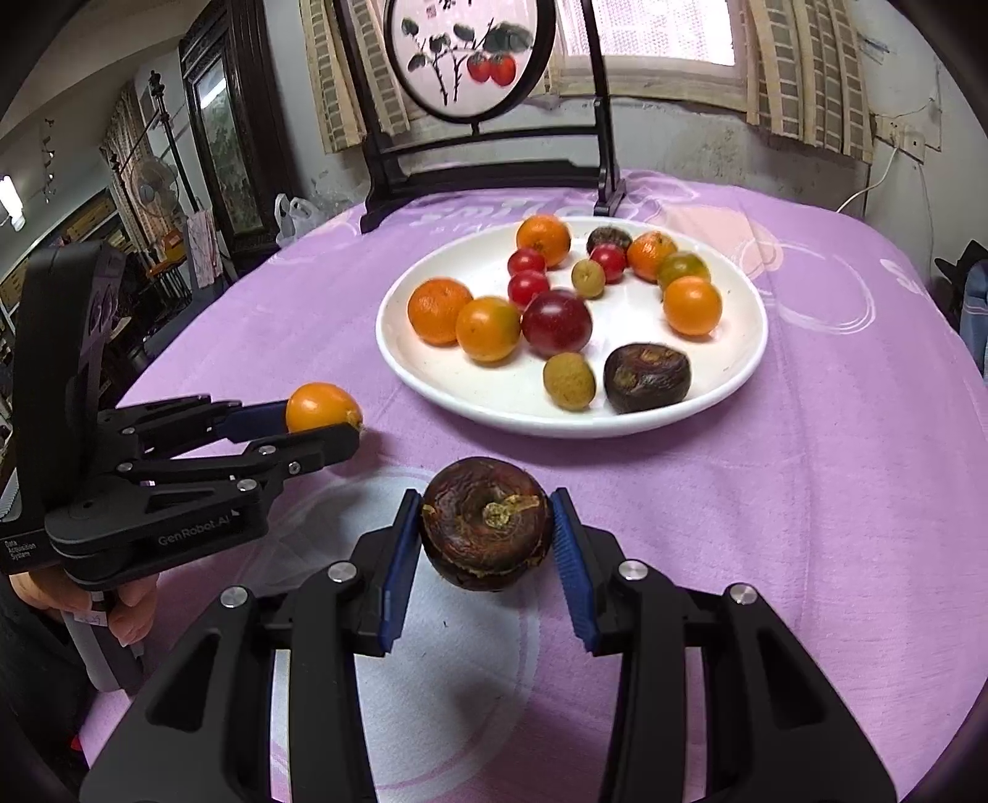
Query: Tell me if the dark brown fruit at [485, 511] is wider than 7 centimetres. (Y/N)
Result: N
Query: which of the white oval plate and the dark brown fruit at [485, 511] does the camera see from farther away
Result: the white oval plate
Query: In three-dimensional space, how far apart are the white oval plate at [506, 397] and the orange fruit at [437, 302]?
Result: 7.4 centimetres
